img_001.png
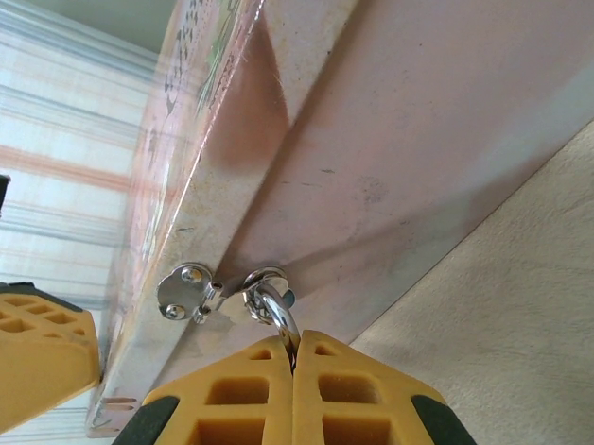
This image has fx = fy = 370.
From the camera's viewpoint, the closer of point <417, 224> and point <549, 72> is point <549, 72>.
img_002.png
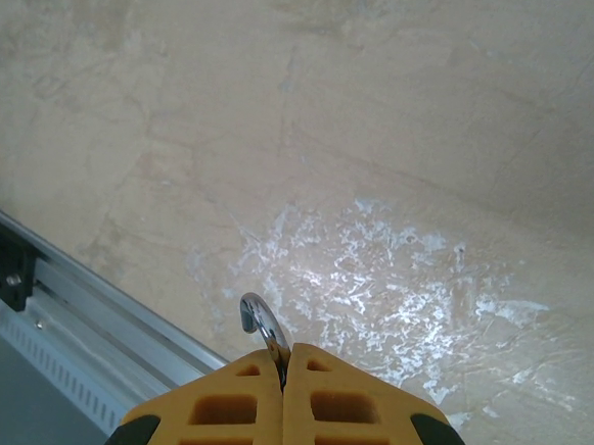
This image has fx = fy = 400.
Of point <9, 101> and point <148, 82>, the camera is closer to point <148, 82>.
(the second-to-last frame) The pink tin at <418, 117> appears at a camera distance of 0.075m.
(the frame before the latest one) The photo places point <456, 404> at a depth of 0.104m.
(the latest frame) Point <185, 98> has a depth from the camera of 0.263m.
